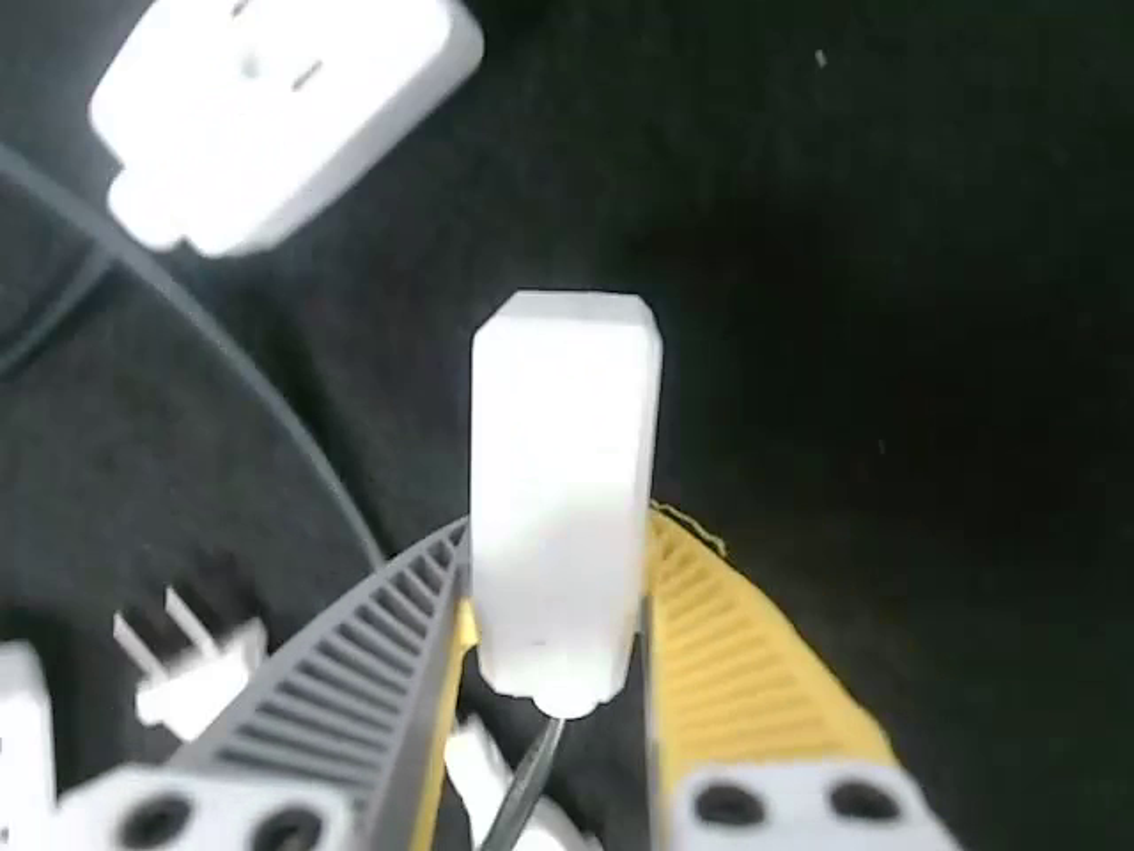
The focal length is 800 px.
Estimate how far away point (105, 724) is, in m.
0.167
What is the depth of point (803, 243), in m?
0.122
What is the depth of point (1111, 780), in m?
0.140
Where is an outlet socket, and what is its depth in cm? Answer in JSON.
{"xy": [284, 98], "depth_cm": 10.8}
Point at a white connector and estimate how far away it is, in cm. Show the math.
Location: (562, 428)
Opposite edges: (471, 502), (648, 508)
Apparent span = √((648 − 471)² + (508 − 502)²) = 177 px
Actual span ≈ 2.2 cm
Depth = focal length × actual span ÷ apparent span = 800 × 2.2 ÷ 177 = 9.9 cm
